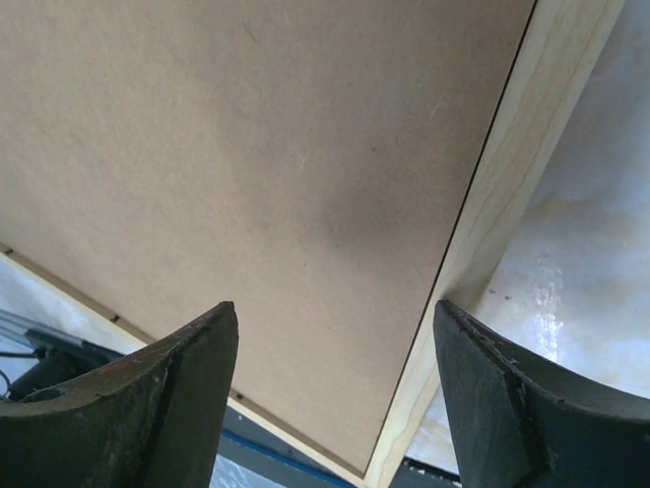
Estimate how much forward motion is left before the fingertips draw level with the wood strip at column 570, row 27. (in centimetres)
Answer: Measured along the approach axis, the fingertips are short of the wood strip at column 570, row 27 by 1.5 cm.
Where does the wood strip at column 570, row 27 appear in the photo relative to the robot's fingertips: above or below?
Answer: The wood strip at column 570, row 27 appears above the robot's fingertips in the photo.
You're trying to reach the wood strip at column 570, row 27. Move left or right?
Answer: In this image, the wood strip at column 570, row 27 sits on the gripper's right.
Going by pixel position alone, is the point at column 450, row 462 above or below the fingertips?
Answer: The point at column 450, row 462 appears below the fingertips in the picture.
